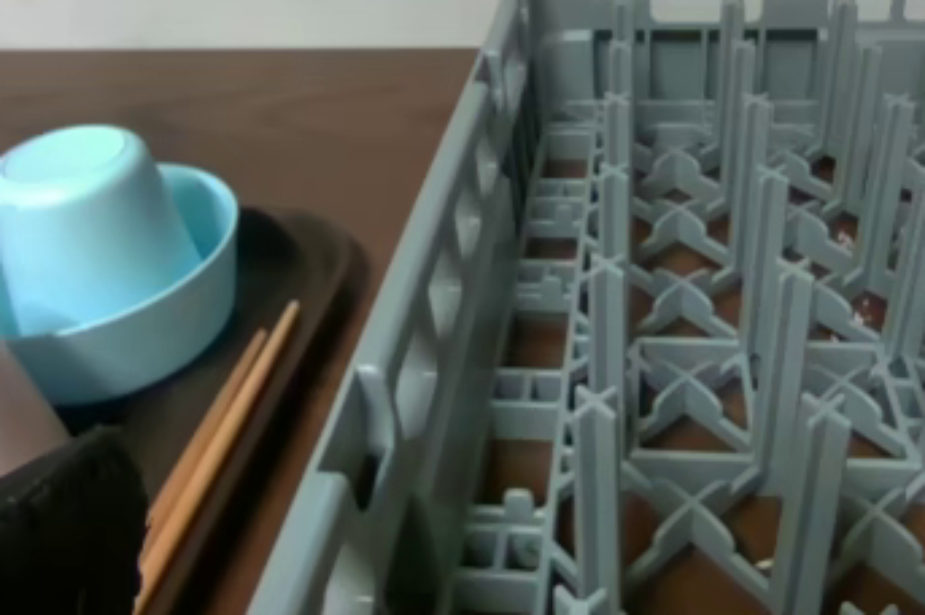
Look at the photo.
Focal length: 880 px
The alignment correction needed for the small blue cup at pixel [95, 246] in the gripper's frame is 164 mm left and 77 mm down.
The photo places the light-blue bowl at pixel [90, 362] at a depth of 322 mm.
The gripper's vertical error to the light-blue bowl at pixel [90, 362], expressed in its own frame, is 122 mm down.
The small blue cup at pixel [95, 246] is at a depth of 310 mm.
